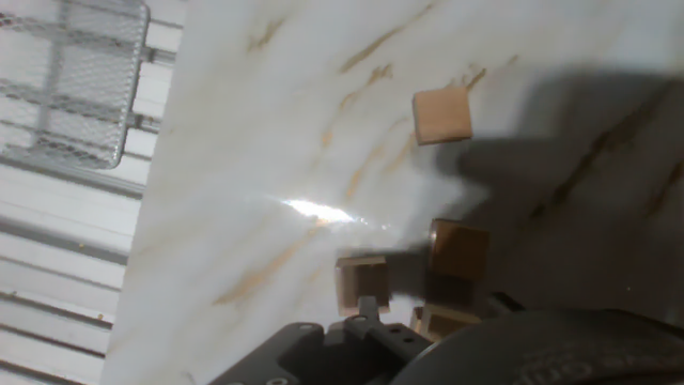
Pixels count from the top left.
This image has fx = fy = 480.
For the block at x=440, y=105, the width is 31 mm.
From the viewpoint of this photo, the block at x=440, y=105 is 280 mm away.
